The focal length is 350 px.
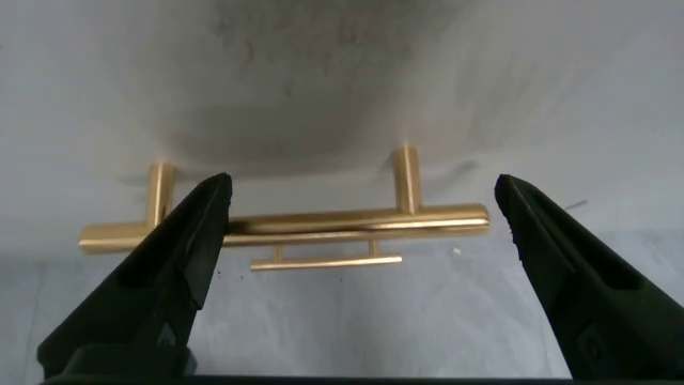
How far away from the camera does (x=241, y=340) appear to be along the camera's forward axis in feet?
1.769

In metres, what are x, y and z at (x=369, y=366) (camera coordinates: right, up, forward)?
(0.043, -0.264, 0.525)

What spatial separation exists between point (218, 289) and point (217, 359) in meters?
0.105

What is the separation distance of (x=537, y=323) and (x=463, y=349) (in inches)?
4.70

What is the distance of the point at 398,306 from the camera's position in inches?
21.35

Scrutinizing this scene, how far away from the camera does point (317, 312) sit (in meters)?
0.544

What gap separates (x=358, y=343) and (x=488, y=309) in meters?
0.207

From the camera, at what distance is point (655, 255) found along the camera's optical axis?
55.4cm

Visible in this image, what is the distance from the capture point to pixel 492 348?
1.721ft

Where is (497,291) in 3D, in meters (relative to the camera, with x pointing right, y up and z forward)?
(0.244, -0.157, 0.544)

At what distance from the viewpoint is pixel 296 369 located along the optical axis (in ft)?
1.715

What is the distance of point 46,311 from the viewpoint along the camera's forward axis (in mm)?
523

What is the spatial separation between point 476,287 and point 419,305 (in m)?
0.094

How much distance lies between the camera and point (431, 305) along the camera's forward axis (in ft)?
1.776

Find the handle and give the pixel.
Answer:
(284, 227)
